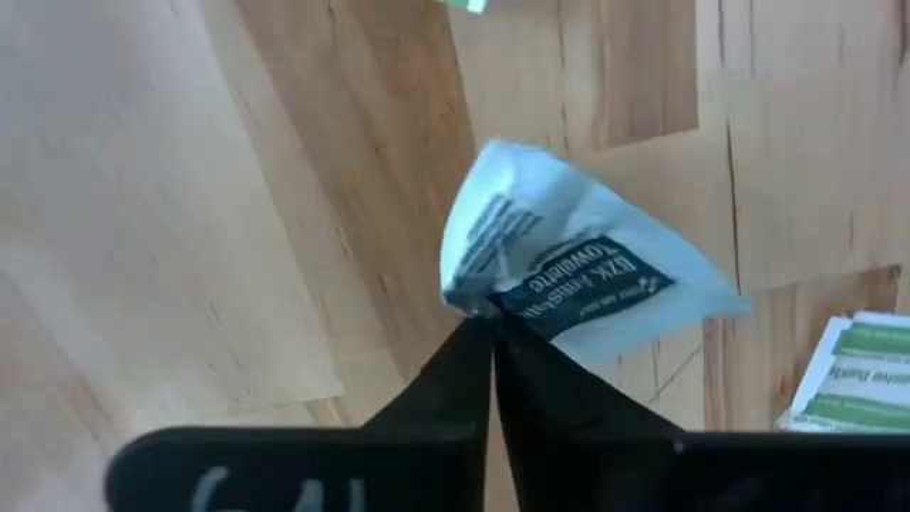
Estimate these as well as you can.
1. sideways move needed to align with the green-and-white strip packet near x=850, y=398? A rough figure will do. Write numbers in words.
Right: seven centimetres.
2. To line the hand up with the squarish white packet near x=560, y=256, how far left or right, and how far up or down? A rough figure will do. Write numbers in words.
Right: one centimetre; up: three centimetres.
